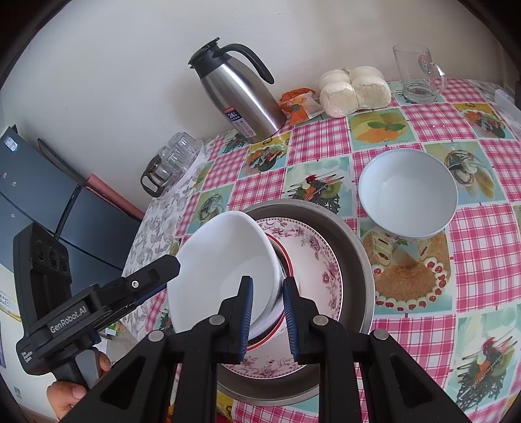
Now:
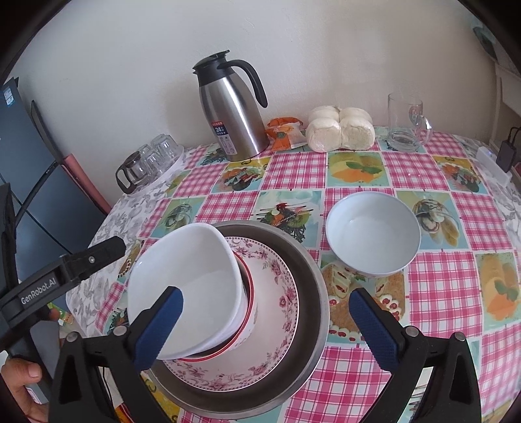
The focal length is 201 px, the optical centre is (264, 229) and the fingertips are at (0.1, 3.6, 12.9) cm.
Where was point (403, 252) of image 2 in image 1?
[442, 209]
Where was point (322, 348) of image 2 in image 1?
[370, 321]
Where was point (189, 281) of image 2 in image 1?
[228, 272]
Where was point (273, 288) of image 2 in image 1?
[314, 265]
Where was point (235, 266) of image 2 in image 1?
[270, 249]
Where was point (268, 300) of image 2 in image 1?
[310, 278]
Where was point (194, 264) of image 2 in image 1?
[230, 254]
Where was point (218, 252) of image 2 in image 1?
[251, 237]
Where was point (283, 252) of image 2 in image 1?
[320, 226]
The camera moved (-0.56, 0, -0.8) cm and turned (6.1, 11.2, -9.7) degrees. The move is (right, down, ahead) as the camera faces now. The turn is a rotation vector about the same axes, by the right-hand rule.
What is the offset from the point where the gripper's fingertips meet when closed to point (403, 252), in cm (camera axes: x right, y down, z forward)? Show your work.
In image 1: (442, 209)
Lens distortion: too large to triangulate
Depth by eye ~ 18.2 cm
Right of the camera ~ 15.5 cm
Down from the camera ~ 2.5 cm
From the fingertips = (right, down, depth) - fingertips = (15.5, 2.5, 18.2) - (0.1, 3.6, 12.9) = (15.4, -1.1, 5.3) cm
Would closing now pinch that exact spot? no
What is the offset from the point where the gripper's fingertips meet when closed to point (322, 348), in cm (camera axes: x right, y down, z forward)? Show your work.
In image 1: (370, 321)
Lens distortion: too large to triangulate
Depth by eye ~ 14.4 cm
Right of the camera ~ 5.0 cm
Down from the camera ~ 10.2 cm
From the fingertips = (right, down, depth) - fingertips = (5.0, 10.2, 14.4) - (0.1, 3.6, 12.9) = (4.9, 6.6, 1.5) cm
Would closing now pinch that exact spot? no
